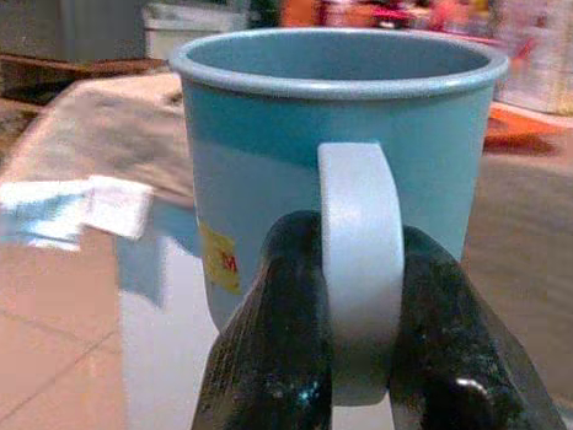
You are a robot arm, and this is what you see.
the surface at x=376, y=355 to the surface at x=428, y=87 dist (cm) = 5.1
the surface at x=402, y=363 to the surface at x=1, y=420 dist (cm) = 120.9
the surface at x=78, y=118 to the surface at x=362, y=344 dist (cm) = 48.5
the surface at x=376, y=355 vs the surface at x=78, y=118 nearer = surface at x=376, y=355
